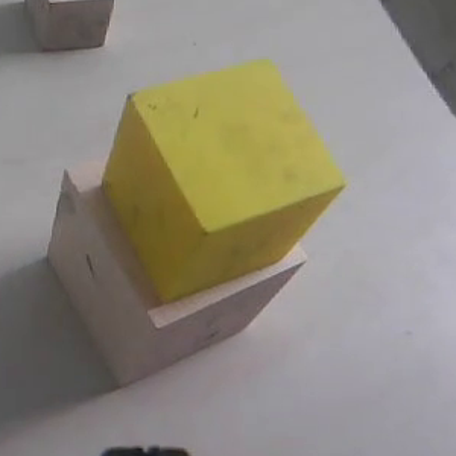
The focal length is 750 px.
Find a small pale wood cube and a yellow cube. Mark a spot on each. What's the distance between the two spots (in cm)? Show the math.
Small pale wood cube: pixel (67, 5), depth ≈ 41.1 cm
Yellow cube: pixel (219, 175), depth ≈ 25.6 cm
Offset across the image ≈ 13.7 cm
Depth offset = 41.1 - 25.6 = 15.5 cm
Distance = √(offset across the image² + depth offset²) = √(13.7² + 15.5²) = 20.7 cm
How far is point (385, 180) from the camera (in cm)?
45.6
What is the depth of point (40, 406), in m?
0.351
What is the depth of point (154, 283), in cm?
29.7
